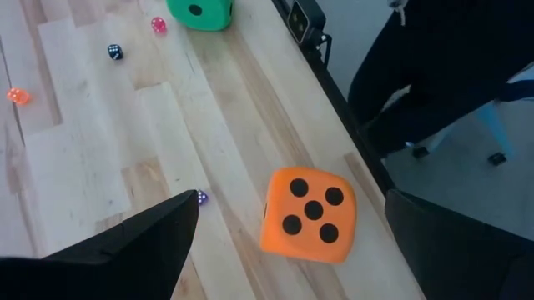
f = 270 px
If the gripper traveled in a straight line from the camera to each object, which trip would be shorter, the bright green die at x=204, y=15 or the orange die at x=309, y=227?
the orange die
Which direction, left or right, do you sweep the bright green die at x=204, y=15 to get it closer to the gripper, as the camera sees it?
right
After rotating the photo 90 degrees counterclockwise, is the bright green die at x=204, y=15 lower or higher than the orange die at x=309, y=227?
lower
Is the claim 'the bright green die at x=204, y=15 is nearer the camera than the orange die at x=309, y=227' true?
no
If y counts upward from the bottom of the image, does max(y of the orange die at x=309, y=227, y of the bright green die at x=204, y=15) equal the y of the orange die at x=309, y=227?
no
